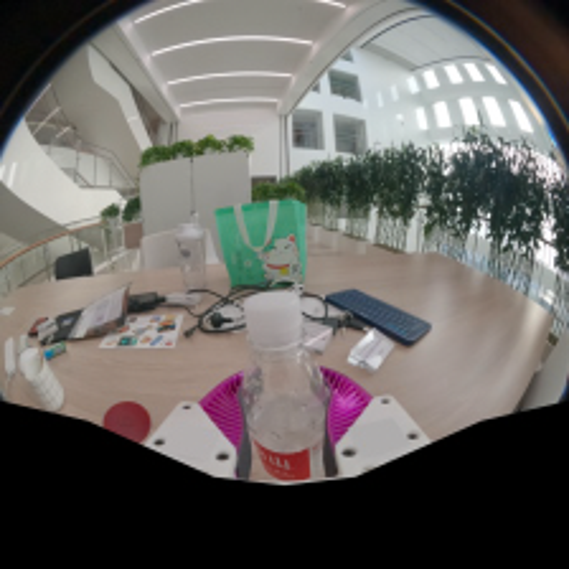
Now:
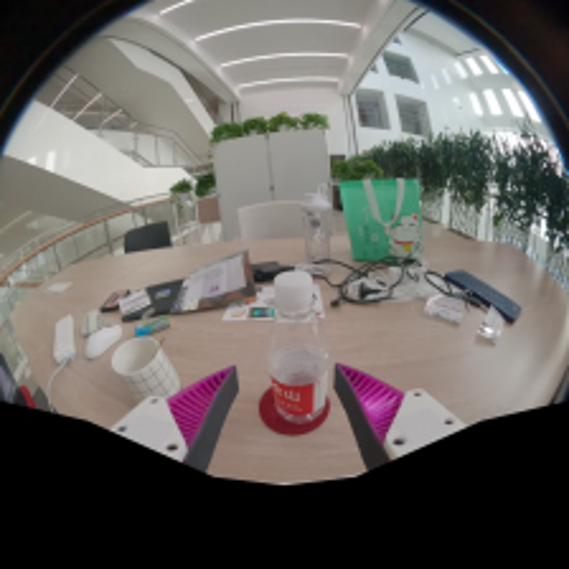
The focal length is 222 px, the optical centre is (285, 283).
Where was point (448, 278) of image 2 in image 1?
[329, 300]
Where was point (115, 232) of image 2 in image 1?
[53, 256]
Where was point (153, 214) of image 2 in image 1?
[89, 237]
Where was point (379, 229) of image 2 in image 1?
[251, 255]
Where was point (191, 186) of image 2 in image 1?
[119, 211]
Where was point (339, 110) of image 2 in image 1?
[274, 131]
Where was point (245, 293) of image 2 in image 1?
[118, 323]
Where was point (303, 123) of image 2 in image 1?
[229, 145]
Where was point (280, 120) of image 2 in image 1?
[206, 143]
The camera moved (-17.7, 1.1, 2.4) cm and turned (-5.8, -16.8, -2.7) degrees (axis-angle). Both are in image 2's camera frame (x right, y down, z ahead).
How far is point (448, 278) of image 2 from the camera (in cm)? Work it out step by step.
Match in image 1: (329, 300)
Lens distortion: too large to triangulate
Estimated depth ≈ 49.2 cm
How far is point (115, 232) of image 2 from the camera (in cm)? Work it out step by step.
Match in image 1: (53, 256)
Lens distortion: too large to triangulate
Estimated depth ≈ 331.7 cm
